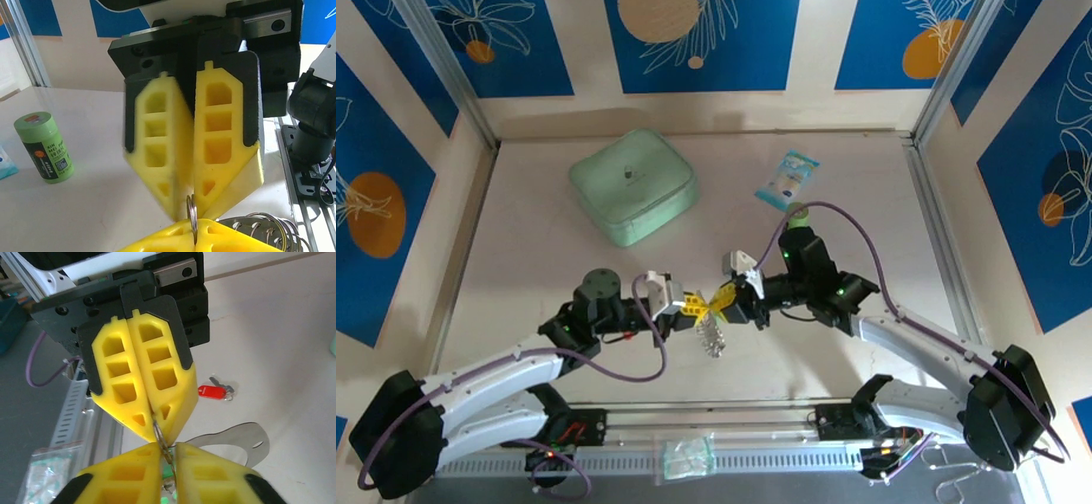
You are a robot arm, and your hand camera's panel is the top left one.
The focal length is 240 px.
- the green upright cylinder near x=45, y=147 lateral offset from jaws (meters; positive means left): 0.218
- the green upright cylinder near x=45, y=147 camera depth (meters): 0.341
